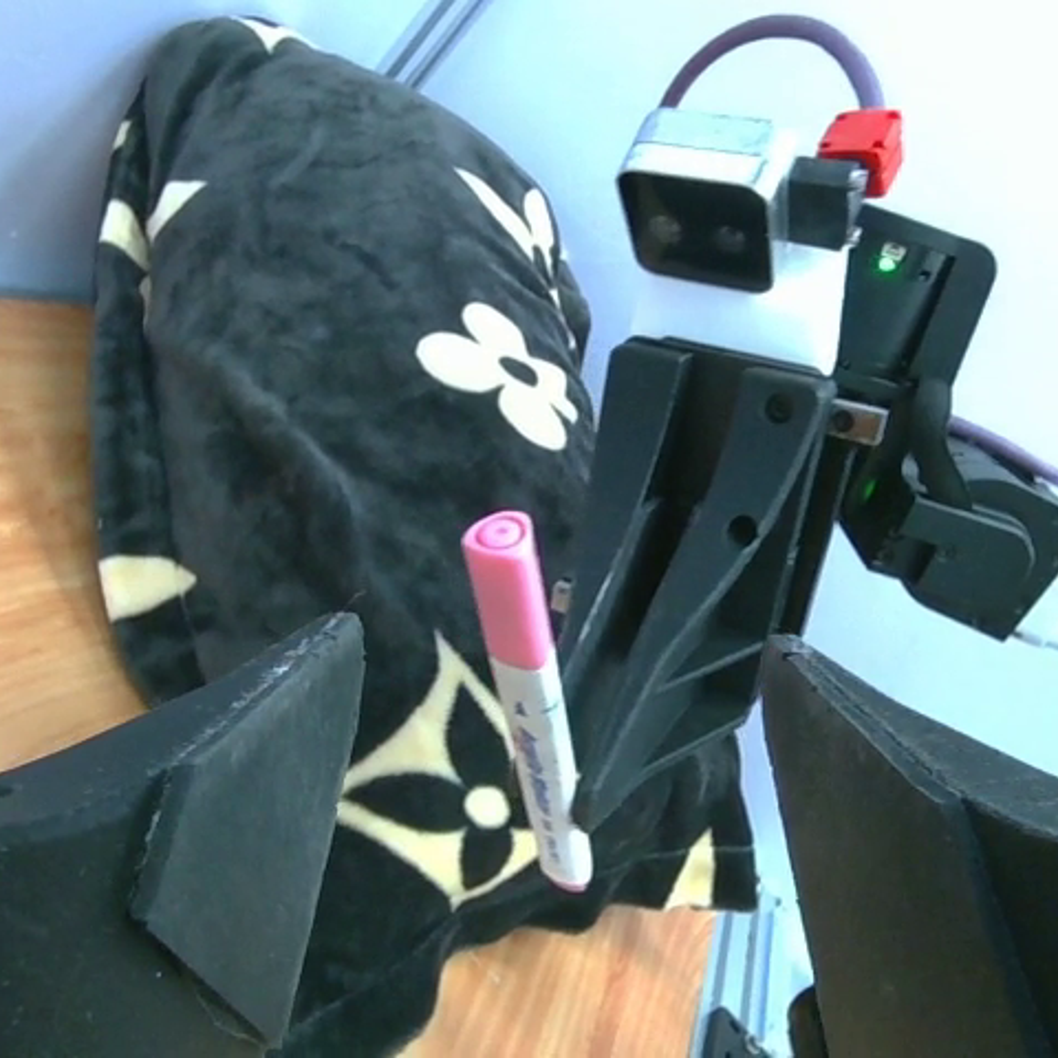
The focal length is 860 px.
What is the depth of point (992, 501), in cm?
30.2
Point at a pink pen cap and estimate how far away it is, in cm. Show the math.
Pixel: (501, 556)
Edges: (474, 599), (543, 586)
Size in pixels = √((543 − 474)² + (599 − 586)²) = 70 px
Actual size ≈ 1.3 cm
Depth = focal length × actual size ÷ size in pixels = 860 × 1.3 ÷ 70 = 16.0 cm
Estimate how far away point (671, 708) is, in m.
0.225
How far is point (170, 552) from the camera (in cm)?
46.8
